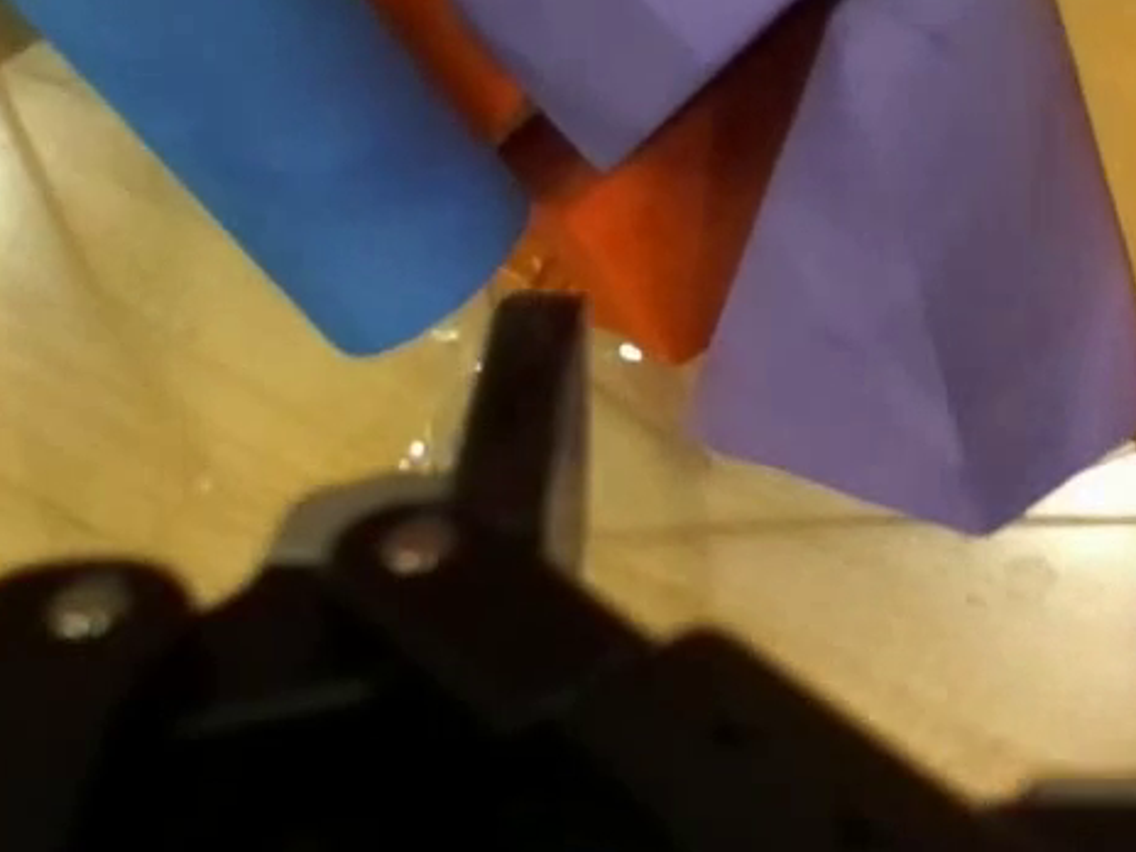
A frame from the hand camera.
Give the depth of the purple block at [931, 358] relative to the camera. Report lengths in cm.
24.4 centimeters.
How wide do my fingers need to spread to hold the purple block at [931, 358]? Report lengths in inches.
2.1 inches.
